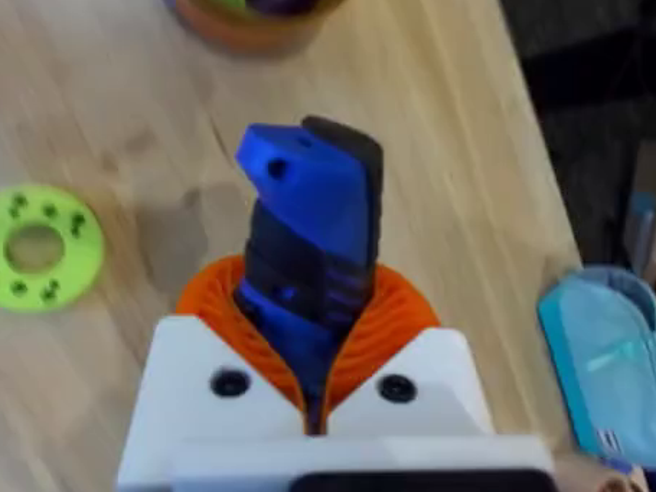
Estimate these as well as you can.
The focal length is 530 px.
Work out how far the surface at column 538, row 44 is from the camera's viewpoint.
around 1854 millimetres
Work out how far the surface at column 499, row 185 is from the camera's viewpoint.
around 558 millimetres
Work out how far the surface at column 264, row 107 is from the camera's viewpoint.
around 440 millimetres
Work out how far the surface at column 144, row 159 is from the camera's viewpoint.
around 400 millimetres
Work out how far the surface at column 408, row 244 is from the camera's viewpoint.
around 514 millimetres
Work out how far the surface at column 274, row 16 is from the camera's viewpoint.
around 340 millimetres
